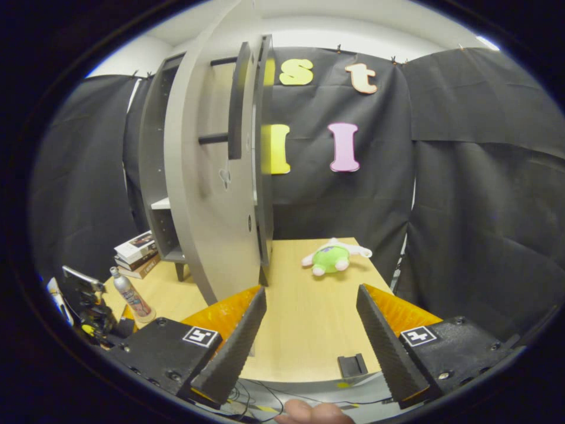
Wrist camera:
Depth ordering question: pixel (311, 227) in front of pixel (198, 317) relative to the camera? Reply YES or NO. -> NO
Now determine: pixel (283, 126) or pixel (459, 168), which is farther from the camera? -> I'd go with pixel (283, 126).
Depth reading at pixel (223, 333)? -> It's 8.1 centimeters away.
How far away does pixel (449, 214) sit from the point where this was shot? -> About 66.7 centimeters.
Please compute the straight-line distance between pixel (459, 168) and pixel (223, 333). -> Around 102.7 centimeters, point to point.
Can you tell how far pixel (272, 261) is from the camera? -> Its depth is about 78.2 centimeters.
